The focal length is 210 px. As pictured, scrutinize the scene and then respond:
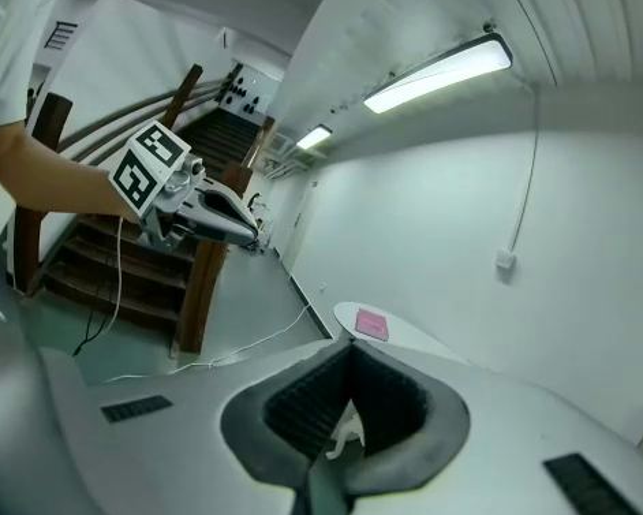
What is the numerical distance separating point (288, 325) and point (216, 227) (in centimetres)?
207.2

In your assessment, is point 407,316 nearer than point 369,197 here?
Yes

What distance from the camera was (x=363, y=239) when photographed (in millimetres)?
2009

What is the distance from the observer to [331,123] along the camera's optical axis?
2.658m

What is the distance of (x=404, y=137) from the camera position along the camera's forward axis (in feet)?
5.914

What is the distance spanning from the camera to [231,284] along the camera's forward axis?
2.623 m

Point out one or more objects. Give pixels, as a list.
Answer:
- stool leg (341, 432)

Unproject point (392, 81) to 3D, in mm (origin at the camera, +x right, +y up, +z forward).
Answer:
(443, 1208, 1060)

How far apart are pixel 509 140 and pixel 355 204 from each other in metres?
1.676

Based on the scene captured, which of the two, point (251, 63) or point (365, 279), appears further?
point (251, 63)

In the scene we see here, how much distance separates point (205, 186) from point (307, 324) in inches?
88.74

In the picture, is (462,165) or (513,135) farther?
(462,165)

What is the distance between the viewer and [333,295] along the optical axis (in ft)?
7.335

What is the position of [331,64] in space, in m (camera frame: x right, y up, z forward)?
(0.012, 1.772, 1.454)

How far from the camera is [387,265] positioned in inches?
64.16

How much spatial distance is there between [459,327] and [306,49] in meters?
2.173

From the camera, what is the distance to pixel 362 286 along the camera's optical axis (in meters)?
1.843

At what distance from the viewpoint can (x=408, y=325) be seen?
3.870 feet
